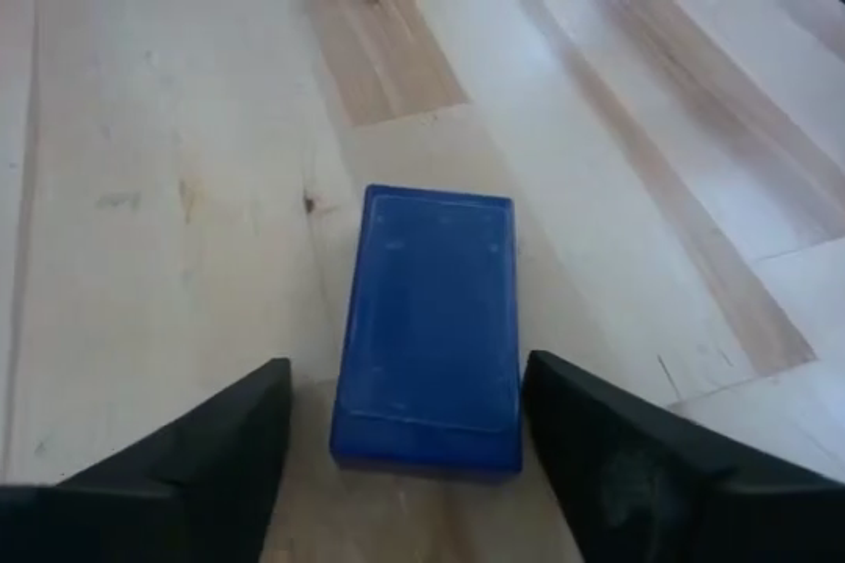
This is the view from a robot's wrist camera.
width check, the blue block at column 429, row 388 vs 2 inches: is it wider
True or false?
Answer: False
